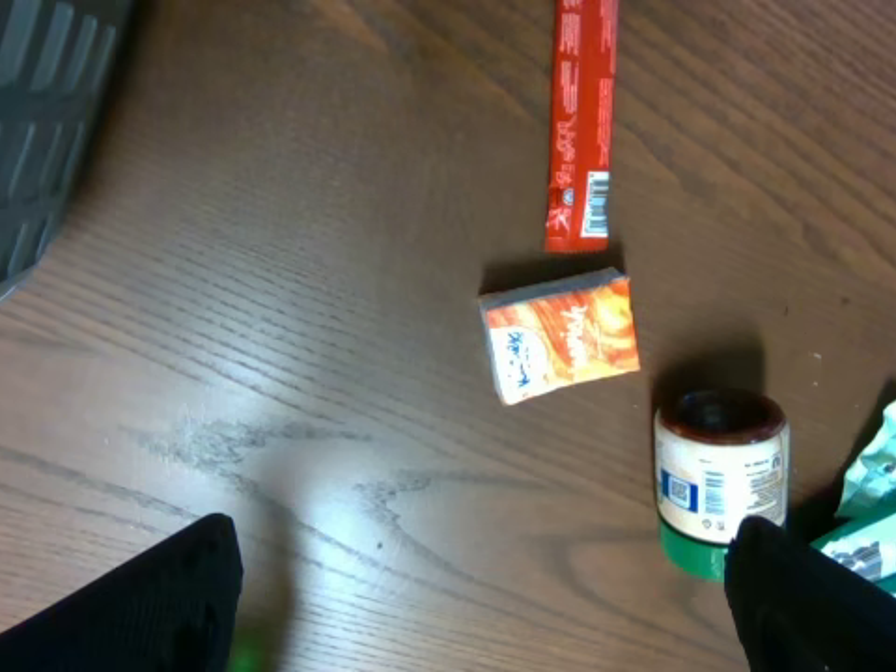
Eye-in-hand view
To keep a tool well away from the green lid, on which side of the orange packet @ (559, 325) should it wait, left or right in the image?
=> left
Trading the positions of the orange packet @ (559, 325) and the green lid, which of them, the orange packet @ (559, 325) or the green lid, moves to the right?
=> the orange packet
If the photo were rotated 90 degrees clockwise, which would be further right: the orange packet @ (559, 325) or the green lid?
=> the orange packet
